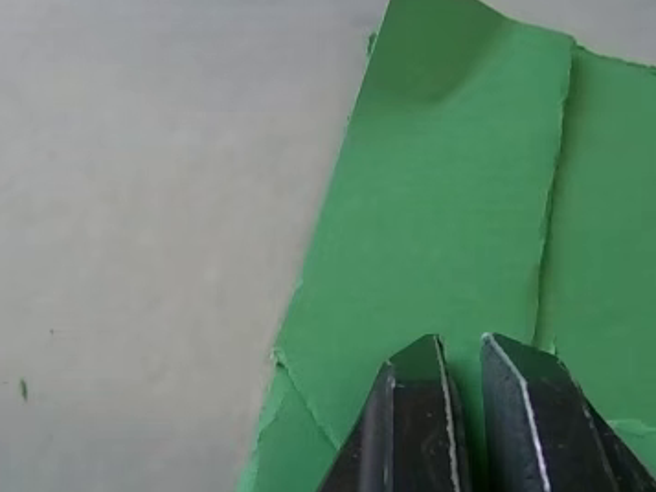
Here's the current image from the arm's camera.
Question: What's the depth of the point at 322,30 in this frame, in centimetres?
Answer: ~13.9 centimetres

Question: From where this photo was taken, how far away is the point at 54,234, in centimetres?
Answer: ~11.6 centimetres

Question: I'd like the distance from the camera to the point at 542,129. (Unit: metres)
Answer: ~0.123 metres

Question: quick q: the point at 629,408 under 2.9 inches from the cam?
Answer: no

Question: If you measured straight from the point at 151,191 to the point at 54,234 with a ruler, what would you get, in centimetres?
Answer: ~1.6 centimetres

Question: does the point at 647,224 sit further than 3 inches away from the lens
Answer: yes

